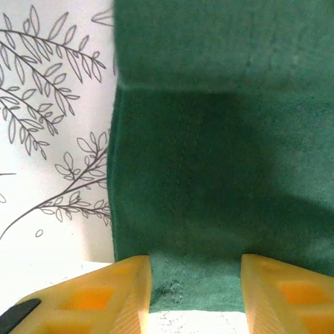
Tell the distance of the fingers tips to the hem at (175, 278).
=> 1.2cm
